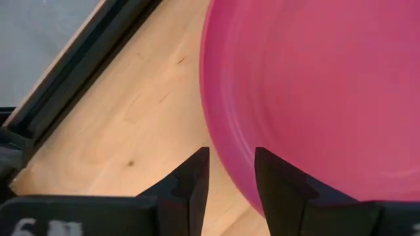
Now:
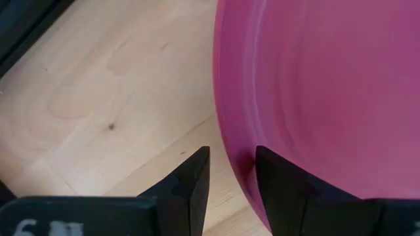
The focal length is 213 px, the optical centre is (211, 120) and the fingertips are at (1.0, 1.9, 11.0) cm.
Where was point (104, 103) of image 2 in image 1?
[124, 146]
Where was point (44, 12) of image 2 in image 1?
[78, 89]
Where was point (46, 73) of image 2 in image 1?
[80, 131]
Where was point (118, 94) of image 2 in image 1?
[133, 137]
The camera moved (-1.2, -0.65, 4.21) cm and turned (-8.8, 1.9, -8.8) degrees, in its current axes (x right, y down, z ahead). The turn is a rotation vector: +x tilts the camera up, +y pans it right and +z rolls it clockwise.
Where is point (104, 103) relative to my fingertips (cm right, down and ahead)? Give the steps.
Same point in image 1: (124, 146)
Lens distortion: small
Without the rotation = (124, 146) rotated by (8.8, -1.9, 8.8) degrees = (115, 99)
Shift in x = 115 − 104 = 11 px
Pixels from centre = 115 − 211 = -96 px
Depth = (focal length × move right − pixels from centre × move ahead) / shift = (213 × (-1.2) − (-96) × 4.21) / 11 = (-255.6 − (-404.16)) / 11 = 148.56 / 11 = 13.5 cm
Right of the camera = (x − centre x) × depth / focal length = (104 − 211) × 13.5 / 213 = -6.8 cm
Down from the camera = (y − centre y) × depth / focal length = (103 − 120) × 13.5 / 213 = -1.1 cm
From the fingertips = (right, down, depth) − fingertips = (-6.8, -1.1, 13.5) − (1.0, 1.9, 11.0) = (-7.8, -3.0, 2.5) cm
Between the fingers? no
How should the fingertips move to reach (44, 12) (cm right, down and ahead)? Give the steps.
Same point in image 1: (78, 89)
Lens distortion: small
Without the rotation = (78, 89) rotated by (8.8, -1.9, 8.8) degrees = (71, 31)
Shift in x = 71 − 44 = 27 px
Pixels from centre = 71 − 211 = -140 px
Depth = (focal length × move right − pixels from centre × move ahead) / shift = (213 × (-1.2) − (-140) × 4.21) / 27 = (-255.6 − (-589.4)) / 27 = 333.8 / 27 = 12.4 cm
Right of the camera ≈ -9.9 cm
Down from the camera ≈ -6.4 cm
From the fingertips = (right, down, depth) − fingertips = (-9.9, -6.4, 12.4) − (1.0, 1.9, 11.0) = (-10.9, -8.3, 1.4) cm
Between the fingers? no
